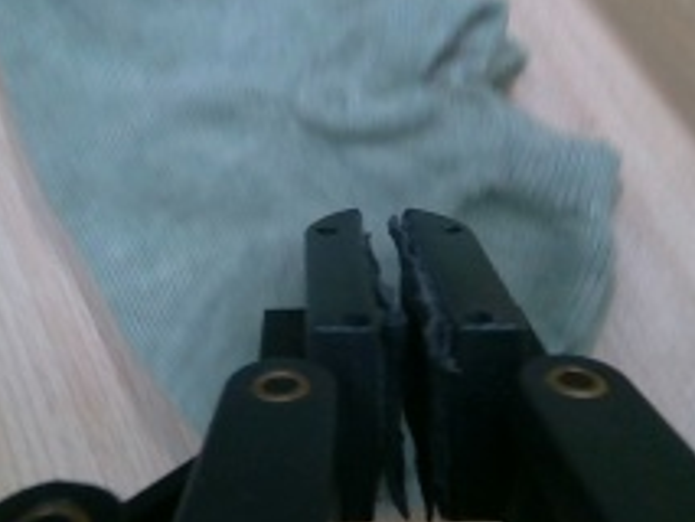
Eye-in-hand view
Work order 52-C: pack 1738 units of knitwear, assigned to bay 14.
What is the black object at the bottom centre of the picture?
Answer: a robot gripper
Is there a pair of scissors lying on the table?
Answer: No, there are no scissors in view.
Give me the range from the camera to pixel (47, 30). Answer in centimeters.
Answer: 12.7 cm
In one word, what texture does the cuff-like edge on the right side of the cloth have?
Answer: Ribbed
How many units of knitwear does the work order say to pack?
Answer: The work order says to pack 1738 units of knitwear.
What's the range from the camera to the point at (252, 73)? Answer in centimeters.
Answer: 11.7 cm
